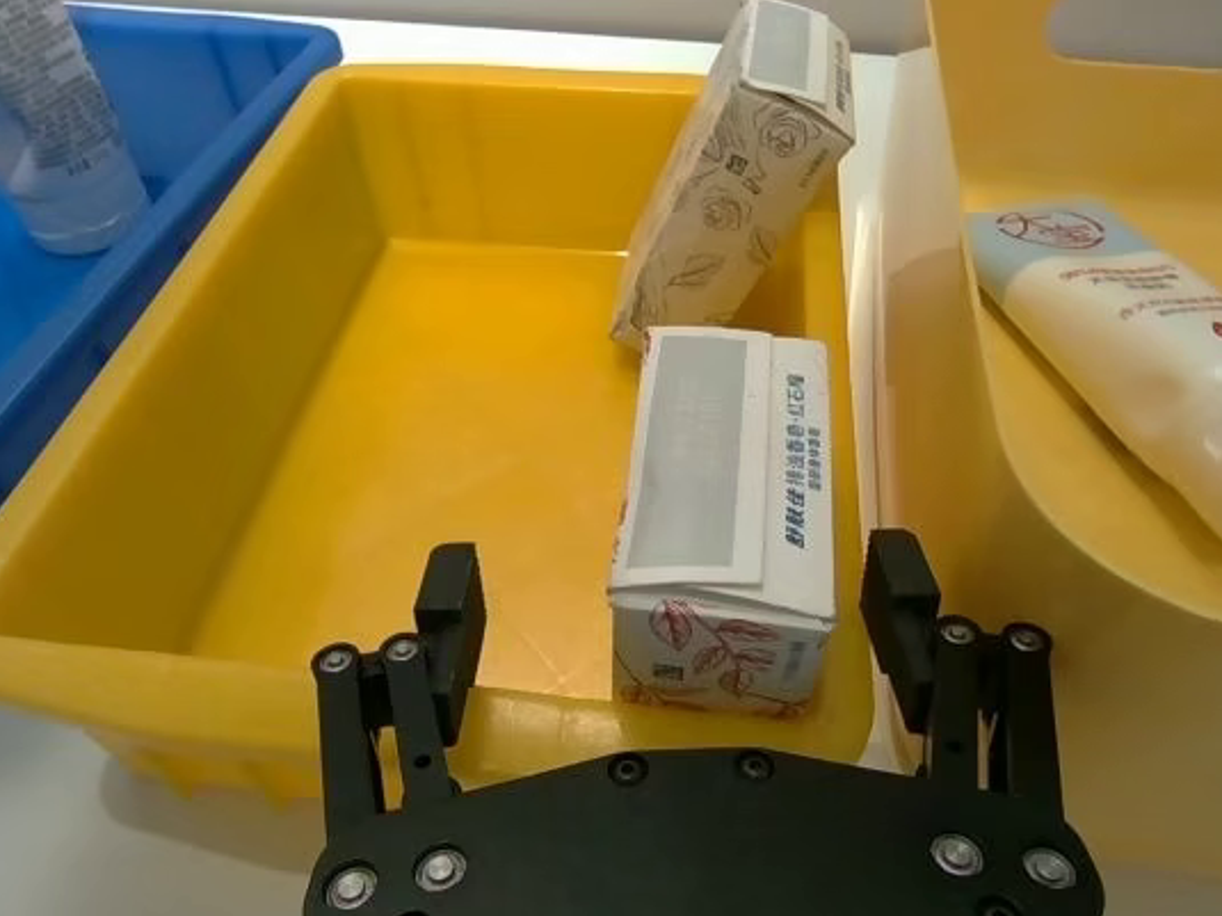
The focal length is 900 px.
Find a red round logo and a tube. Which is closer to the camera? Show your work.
Red round logo: pixel (1070, 229), depth ≈ 31.8 cm
Tube: pixel (1186, 375), depth ≈ 24.4 cm
Compare the depths: 24.4 < 31.8
Answer: tube
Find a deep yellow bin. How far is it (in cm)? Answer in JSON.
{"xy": [373, 371], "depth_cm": 30.0}
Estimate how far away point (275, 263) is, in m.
0.26
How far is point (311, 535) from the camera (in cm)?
25.9
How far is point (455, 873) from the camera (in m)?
0.11
